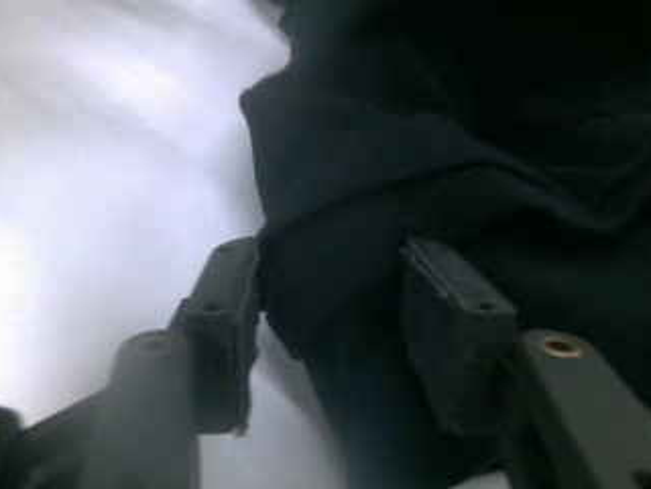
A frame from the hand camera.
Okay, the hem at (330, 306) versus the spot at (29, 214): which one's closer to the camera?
The hem at (330, 306)
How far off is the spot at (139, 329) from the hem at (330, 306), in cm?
Approx. 8 centimetres
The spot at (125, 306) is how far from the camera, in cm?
Approx. 15 centimetres
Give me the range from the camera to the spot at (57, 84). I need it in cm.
Approx. 18 centimetres
